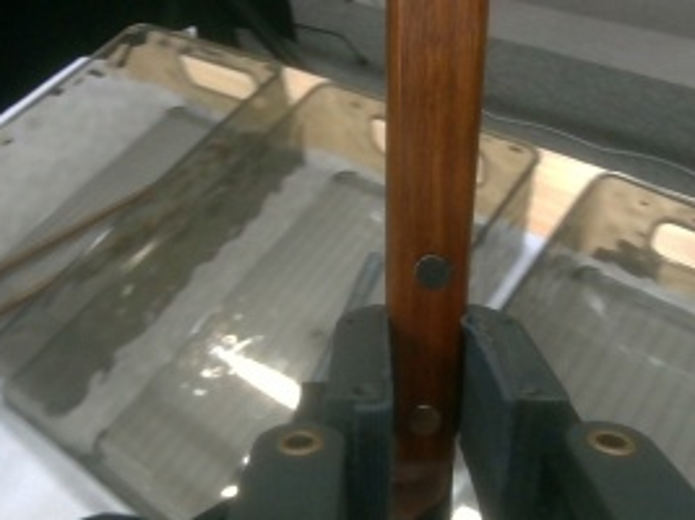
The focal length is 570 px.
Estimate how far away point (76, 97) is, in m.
0.42
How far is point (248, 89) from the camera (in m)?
0.43
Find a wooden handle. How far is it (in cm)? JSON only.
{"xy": [433, 27], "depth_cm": 7.6}
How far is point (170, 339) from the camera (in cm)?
35.0
